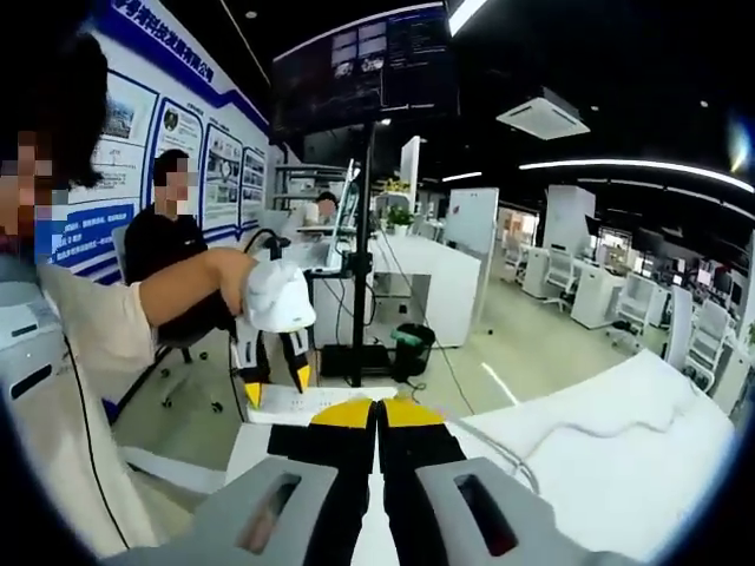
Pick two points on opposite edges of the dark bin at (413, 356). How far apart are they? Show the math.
Physical size ≈ 34.7 cm
Edges: (412, 375), (416, 324)
Size in the image = √((416 − 412)² + (375 − 324)²) = 51 px
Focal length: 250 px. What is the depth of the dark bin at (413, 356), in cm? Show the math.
Depth = focal length × physical size / size in the image = 250 × 34.7 / 51 = 170.1 cm
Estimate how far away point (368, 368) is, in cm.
155.9
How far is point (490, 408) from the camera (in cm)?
127.0
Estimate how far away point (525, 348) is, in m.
1.980
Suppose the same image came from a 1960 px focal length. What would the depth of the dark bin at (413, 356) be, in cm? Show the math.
Depth = focal length × physical size / size in the image = 1960 × 34.7 / 51 = 1333.6 cm
